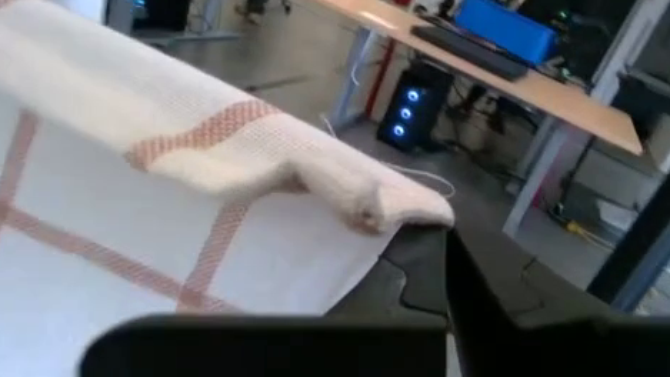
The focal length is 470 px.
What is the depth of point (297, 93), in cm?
335.9
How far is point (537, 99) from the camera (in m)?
2.333
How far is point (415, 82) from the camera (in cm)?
307.7
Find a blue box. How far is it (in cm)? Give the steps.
Position in the image: (485, 17)
Opposite edges: (460, 6), (549, 51)
Size in pixels = √((549 - 460)² + (51 - 6)²) = 100 px
Actual size ≈ 57.3 cm
Distance from the camera = focal length × actual size / size in pixels = 470 × 57.3 / 100 = 269.3 cm
